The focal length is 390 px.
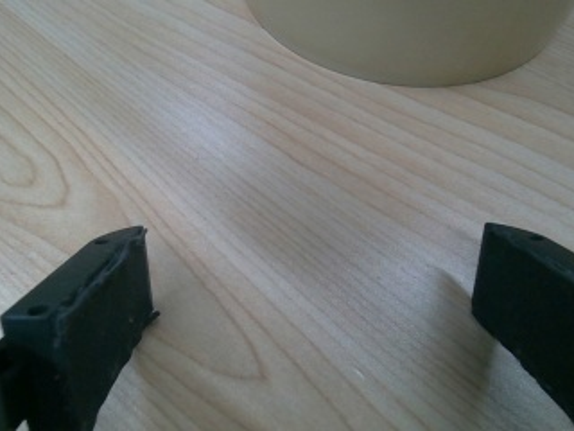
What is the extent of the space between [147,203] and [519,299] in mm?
96

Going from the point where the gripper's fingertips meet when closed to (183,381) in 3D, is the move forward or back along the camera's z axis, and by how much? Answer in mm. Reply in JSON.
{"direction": "back", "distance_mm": 21}

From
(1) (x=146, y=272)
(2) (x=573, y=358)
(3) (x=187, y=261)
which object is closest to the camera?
(2) (x=573, y=358)

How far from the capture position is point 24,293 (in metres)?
0.10

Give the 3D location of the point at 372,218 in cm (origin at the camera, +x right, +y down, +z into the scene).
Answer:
(2.5, 0.1, 11.4)

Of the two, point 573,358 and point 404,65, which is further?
point 404,65

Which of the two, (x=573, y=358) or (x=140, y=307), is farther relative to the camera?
(x=140, y=307)

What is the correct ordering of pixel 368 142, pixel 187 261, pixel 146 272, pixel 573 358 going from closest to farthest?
pixel 573 358 < pixel 146 272 < pixel 187 261 < pixel 368 142

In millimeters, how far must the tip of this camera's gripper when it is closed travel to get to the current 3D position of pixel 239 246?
20

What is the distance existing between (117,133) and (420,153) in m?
0.10

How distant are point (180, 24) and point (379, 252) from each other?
119 millimetres

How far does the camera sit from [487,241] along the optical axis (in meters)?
0.08

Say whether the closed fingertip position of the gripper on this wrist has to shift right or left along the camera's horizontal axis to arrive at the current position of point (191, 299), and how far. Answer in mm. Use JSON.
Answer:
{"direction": "left", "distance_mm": 32}

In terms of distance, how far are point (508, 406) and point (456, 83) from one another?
104 mm

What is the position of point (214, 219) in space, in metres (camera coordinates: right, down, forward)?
(-0.021, 0.001, 0.112)

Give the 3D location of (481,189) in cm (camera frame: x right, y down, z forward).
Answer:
(5.9, -0.8, 11.9)

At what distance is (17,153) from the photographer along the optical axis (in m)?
0.12

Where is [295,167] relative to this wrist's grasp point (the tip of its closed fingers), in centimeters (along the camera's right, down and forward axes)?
(-0.4, -2.1, 0.9)

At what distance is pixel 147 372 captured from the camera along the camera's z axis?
0.302ft

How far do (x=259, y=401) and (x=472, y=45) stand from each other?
4.85 inches

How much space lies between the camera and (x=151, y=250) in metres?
0.11

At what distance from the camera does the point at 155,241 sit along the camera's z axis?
109mm

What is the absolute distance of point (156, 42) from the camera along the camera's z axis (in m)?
0.15

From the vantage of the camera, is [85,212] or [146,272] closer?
[146,272]

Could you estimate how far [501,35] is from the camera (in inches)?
4.91

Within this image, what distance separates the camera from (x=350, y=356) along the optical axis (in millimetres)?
95
